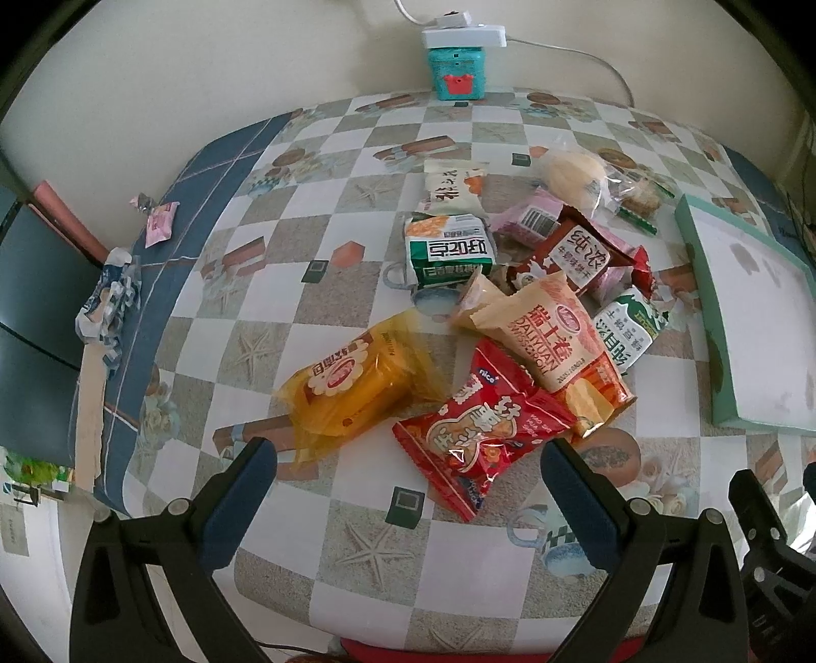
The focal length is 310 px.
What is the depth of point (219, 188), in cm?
37.0
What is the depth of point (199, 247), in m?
0.319
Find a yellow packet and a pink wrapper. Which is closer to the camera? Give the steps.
Yellow packet: at (383, 371), depth ≈ 16.9 cm
Pink wrapper: at (528, 222), depth ≈ 20.6 cm
Comparison: 16.9 < 20.6
Closer: yellow packet
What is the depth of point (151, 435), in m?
0.230
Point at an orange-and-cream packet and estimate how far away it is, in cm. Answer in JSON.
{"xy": [542, 323], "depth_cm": 15.7}
